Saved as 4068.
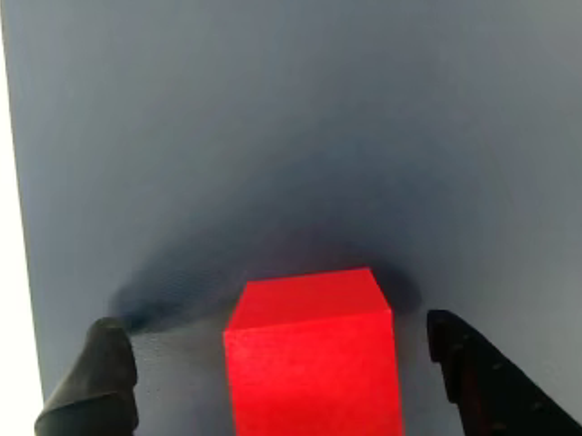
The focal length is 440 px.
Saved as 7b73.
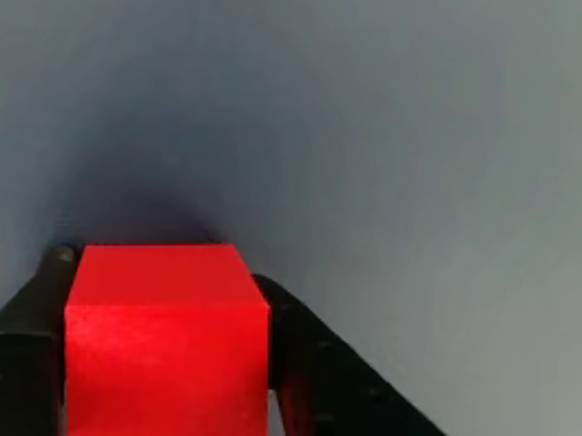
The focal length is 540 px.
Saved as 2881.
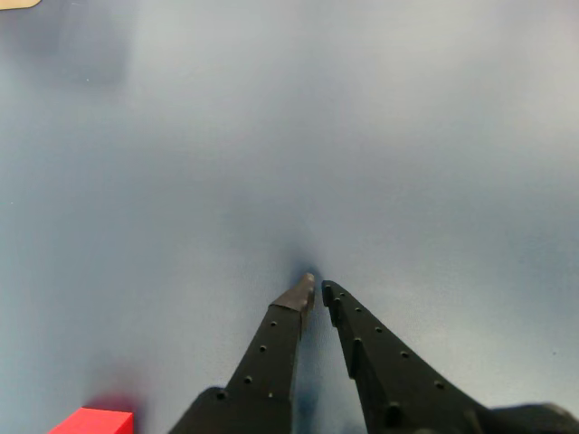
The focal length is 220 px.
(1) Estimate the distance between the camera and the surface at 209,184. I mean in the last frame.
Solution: 14.1 centimetres.
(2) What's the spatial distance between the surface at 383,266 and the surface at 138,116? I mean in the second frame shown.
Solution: I'd say 8.0 centimetres.
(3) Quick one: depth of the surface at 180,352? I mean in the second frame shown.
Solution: That's 11.2 centimetres.
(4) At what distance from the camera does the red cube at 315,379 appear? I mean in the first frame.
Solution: It's about 10.4 centimetres away.
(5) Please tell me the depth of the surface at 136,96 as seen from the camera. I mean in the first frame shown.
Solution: Roughly 14.2 centimetres from the viewpoint.
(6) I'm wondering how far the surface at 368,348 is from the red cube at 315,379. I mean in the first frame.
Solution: approx 1.4 centimetres
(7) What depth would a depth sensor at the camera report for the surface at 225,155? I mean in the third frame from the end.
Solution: Close to 14.2 centimetres.
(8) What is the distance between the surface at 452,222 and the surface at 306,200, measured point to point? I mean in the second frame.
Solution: Roughly 4.0 centimetres.
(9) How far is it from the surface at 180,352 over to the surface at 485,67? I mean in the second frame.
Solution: I get 11.2 centimetres.
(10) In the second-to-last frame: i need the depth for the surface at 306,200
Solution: The camera is 15.9 centimetres from the surface at 306,200.
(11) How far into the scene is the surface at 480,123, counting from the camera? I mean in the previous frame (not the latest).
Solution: Roughly 16.6 centimetres.
